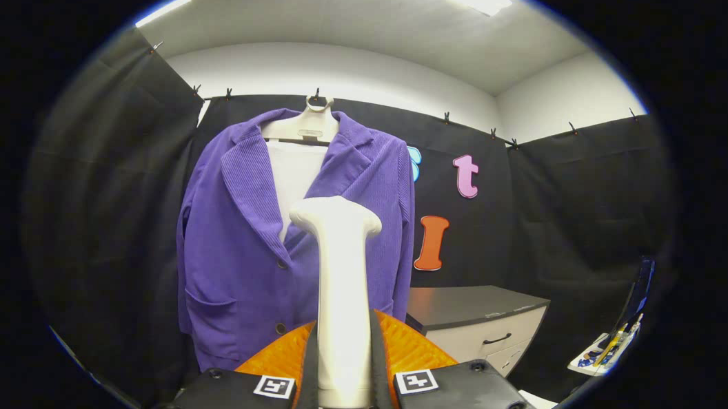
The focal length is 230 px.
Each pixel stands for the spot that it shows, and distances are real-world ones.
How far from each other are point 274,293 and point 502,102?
3051 mm

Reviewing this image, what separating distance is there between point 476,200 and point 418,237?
45.8cm

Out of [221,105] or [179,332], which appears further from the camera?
[221,105]

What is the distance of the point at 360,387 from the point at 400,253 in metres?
0.361

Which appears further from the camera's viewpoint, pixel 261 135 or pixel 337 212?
pixel 261 135

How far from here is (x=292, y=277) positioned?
31.8cm

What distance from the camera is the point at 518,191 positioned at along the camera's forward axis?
1.283 meters

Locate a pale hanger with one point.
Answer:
(308, 125)

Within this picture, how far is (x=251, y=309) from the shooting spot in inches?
11.92

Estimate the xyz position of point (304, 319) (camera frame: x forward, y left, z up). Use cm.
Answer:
(31.3, 9.6, -21.5)

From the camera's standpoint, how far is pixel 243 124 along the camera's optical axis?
413 millimetres

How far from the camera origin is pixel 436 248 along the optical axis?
3.713ft

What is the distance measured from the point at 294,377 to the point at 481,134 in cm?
170.6

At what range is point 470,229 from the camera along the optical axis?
1.182 meters

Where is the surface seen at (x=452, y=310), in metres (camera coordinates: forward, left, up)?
(0.475, -0.229, -0.295)

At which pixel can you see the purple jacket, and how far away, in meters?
[245, 246], 0.327 meters

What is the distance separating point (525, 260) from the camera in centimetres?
109.8

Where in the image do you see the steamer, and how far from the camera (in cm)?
(341, 280), 12.5 cm

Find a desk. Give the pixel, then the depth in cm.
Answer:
(479, 308), 48.8 cm

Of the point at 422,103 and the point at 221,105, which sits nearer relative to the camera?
the point at 221,105

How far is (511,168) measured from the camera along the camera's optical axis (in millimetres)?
1369
